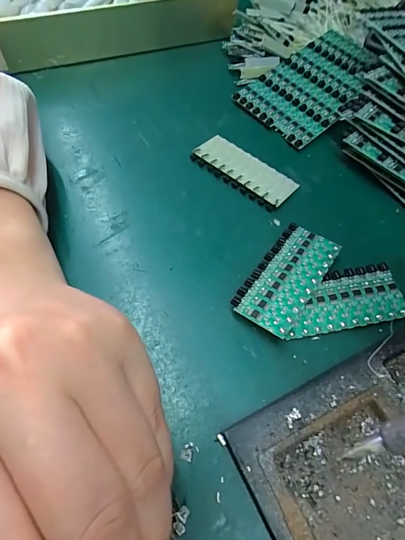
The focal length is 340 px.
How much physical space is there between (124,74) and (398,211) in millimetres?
269

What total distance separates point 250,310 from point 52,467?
0.132 m

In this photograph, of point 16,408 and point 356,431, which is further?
point 356,431

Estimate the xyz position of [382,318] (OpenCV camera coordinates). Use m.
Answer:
(0.109, 0.029, 0.207)

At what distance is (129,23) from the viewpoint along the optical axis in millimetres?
307

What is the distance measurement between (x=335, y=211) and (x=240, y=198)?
0.070 meters

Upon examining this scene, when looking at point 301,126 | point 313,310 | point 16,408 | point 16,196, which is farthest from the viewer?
point 301,126

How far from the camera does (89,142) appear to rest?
0.272 m

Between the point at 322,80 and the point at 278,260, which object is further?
the point at 322,80

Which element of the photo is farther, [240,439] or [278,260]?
[278,260]

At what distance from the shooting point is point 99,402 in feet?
0.321

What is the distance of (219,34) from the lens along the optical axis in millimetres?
351

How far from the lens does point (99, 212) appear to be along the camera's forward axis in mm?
238

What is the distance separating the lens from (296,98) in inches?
11.71

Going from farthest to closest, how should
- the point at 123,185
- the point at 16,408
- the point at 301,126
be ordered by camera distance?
the point at 301,126 → the point at 123,185 → the point at 16,408

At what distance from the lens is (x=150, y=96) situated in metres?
0.308

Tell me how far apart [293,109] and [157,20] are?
0.503 ft

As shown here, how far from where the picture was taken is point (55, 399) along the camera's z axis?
9.0cm

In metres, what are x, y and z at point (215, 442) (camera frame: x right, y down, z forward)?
(0.006, 0.087, 0.172)

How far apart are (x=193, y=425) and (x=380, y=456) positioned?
0.094 meters

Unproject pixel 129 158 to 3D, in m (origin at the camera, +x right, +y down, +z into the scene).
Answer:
(-0.058, -0.087, 0.269)

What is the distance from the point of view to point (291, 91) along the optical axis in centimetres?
29.9

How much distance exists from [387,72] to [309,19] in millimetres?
134
